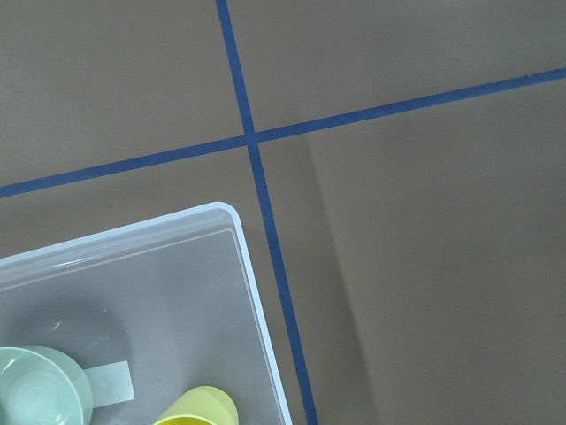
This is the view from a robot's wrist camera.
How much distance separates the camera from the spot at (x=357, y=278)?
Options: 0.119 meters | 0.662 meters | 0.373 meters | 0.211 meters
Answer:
0.373 meters
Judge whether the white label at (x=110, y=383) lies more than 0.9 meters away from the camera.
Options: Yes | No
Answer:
No
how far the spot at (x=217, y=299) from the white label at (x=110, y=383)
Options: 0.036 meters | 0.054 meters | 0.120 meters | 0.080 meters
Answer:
0.120 meters
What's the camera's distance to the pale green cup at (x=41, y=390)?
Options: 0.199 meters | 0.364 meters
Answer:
0.364 meters
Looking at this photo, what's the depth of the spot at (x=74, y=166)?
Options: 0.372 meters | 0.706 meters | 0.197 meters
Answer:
0.372 meters
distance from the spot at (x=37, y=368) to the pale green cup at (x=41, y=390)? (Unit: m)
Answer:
0.019 meters.
